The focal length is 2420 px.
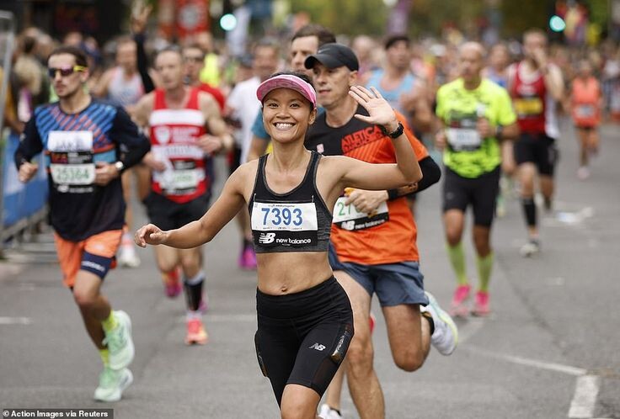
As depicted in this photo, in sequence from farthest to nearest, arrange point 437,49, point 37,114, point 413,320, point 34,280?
point 437,49 > point 34,280 > point 37,114 > point 413,320

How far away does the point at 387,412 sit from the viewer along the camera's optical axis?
46.3ft

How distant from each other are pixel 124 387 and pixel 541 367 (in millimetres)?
3011

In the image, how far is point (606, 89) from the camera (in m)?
75.2

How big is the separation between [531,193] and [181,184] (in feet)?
26.6

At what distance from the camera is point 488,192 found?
764 inches

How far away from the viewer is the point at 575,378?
15.6 meters

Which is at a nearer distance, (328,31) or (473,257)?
(328,31)

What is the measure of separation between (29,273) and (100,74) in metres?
17.2

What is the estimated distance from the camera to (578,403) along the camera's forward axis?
14297mm

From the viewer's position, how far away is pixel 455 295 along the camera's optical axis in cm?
1980

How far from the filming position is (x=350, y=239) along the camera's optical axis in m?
13.0

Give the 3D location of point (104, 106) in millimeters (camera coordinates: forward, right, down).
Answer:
(15242, -1291, -650)

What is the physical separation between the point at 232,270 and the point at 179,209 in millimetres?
5771

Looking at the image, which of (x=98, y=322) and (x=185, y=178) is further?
(x=185, y=178)

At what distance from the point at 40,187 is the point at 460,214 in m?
9.49

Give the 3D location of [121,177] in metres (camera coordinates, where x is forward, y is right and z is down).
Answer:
(15.55, -1.21, -0.21)

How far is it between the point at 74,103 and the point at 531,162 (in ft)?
42.2

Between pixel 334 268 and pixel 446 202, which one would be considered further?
pixel 446 202

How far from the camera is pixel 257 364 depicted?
1645 centimetres

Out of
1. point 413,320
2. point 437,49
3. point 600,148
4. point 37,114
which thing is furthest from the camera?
point 437,49

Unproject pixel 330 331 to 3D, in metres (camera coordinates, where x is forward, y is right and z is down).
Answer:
(10.53, 0.09, 0.53)

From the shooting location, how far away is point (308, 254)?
1052 cm
